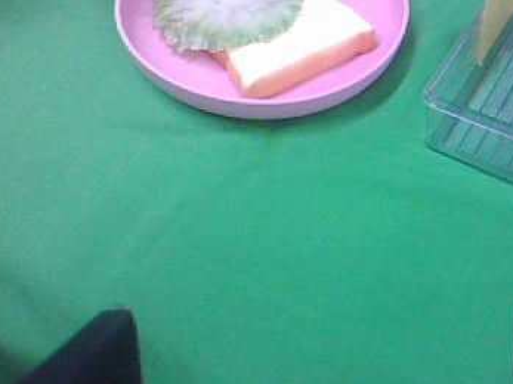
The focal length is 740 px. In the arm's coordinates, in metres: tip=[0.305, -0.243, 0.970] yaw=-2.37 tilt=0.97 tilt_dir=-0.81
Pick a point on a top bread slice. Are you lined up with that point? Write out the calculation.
Top bread slice: at (328, 33)
Where the gripper would land if lowered vertically: below the picture
Offset right in the picture ≈ 0.021 m
Offset up in the picture ≈ 0.320 m
Picture right, in the arm's axes = (cos(yaw), sin(yaw)) = (cos(-2.37), sin(-2.37)) = (-0.717, -0.697)
Picture up, in the arm's axes = (-sin(yaw), cos(yaw)) = (0.697, -0.717)
Move = offset right × picture right + offset up × picture up = 0.021 × (-0.717, -0.697) + 0.320 × (0.697, -0.717) = (0.208, -0.244) m
New position = tip + move = (0.305, -0.243) + (0.208, -0.244) = (0.513, -0.487) m
Length of the move = √(0.208² + (-0.244)²) = 0.321 m
Lined up (within 0.02 m)? 0.321 ≥ 0.02, so no
